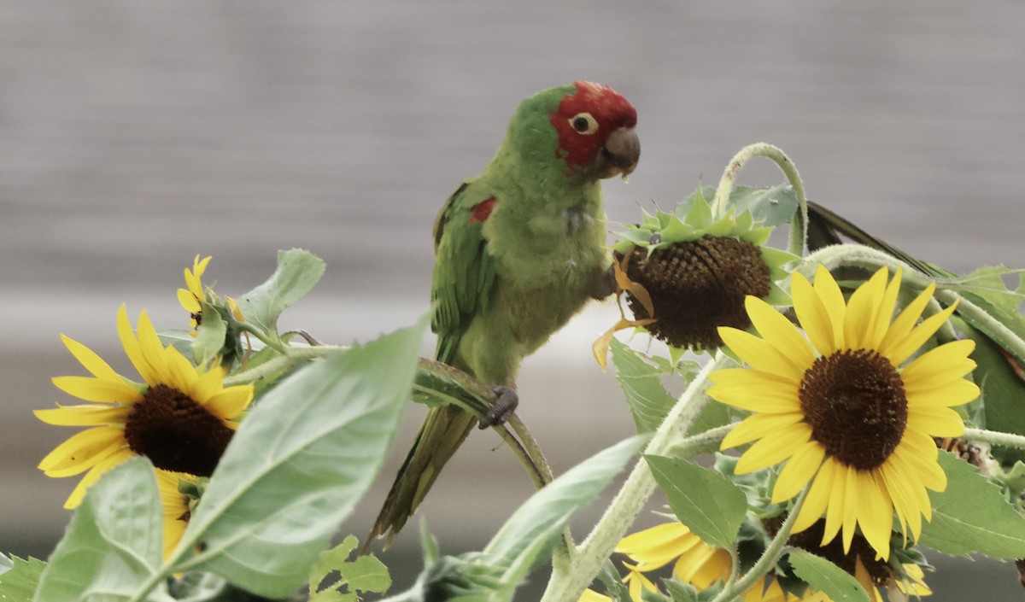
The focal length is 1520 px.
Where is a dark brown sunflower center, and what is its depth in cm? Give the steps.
Pixel: (698, 288)
Opposite edges: (629, 305), (768, 271)
Apparent span = √((768 − 629)² + (305 − 271)²) = 143 px
Actual span ≈ 7.8 cm
Depth = focal length × actual span ÷ apparent span = 1520 × 7.8 ÷ 143 = 82.9 cm
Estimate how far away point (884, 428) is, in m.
0.76
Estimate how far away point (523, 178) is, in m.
1.19
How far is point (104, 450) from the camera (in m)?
0.77
